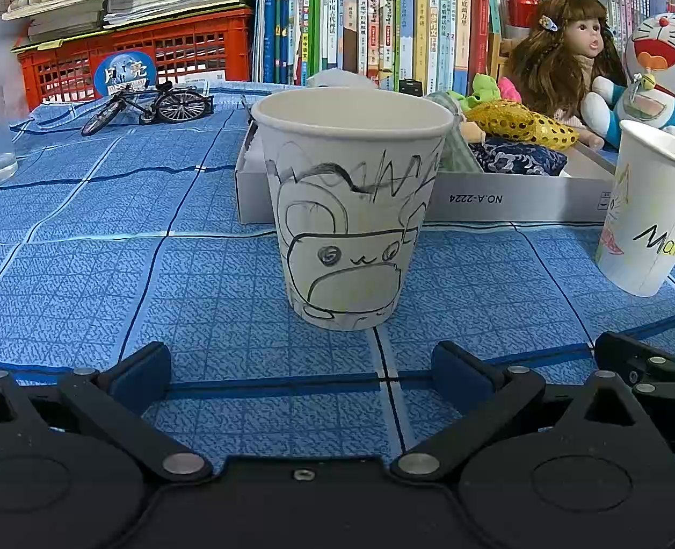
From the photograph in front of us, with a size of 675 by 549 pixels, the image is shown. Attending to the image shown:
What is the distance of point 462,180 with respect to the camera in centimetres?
23.0

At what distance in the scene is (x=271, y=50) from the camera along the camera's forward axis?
0.503 metres

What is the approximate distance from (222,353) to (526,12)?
0.645 meters

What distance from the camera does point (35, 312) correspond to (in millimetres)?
162

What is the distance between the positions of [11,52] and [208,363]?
0.630 meters

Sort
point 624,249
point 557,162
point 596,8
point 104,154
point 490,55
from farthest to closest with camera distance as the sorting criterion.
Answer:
point 490,55
point 596,8
point 104,154
point 557,162
point 624,249

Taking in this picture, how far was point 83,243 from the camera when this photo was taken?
0.212 m

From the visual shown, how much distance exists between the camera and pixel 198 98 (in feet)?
1.551

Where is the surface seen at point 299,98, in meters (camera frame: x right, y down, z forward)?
(-0.016, -0.076, 0.162)

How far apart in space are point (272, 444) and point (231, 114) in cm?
42.5

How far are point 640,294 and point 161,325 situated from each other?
0.881 feet

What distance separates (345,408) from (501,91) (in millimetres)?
358

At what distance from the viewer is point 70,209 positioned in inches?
9.82

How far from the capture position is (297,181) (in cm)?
13.3

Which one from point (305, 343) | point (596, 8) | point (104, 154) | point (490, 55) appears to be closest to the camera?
point (305, 343)

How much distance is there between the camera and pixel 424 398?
0.146m

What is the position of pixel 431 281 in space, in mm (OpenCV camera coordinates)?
(48, 4, 203)

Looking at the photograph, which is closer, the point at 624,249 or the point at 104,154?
the point at 624,249

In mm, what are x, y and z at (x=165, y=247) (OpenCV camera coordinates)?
(-98, -15, 214)

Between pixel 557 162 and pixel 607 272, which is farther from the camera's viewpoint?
pixel 557 162

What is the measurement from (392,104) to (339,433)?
13.6 centimetres

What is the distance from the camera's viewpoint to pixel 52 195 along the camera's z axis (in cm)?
26.9

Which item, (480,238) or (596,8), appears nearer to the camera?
(480,238)
